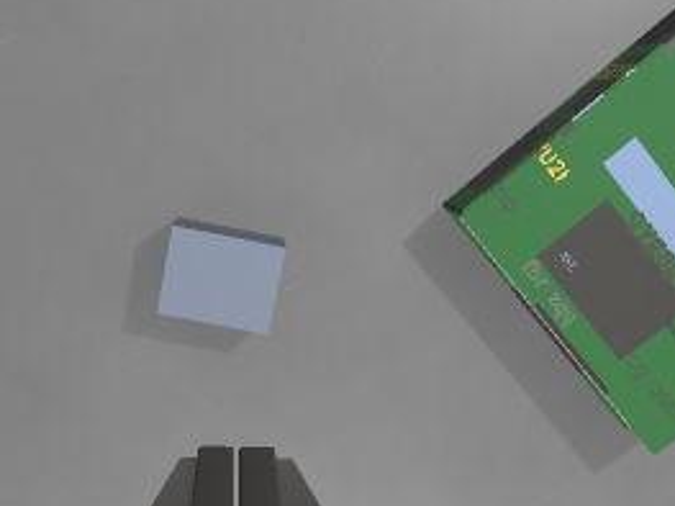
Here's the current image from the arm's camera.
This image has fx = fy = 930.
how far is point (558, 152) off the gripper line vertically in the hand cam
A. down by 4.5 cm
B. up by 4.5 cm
B.

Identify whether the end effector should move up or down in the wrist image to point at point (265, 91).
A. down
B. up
B.

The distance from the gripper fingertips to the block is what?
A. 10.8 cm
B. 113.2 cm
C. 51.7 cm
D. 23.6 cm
D.

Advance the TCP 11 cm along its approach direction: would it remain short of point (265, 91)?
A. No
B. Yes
B.

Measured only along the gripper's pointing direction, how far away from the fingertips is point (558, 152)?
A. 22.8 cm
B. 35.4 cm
A.

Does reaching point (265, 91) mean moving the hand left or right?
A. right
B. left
A.

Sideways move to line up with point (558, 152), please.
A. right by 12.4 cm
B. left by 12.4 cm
A.

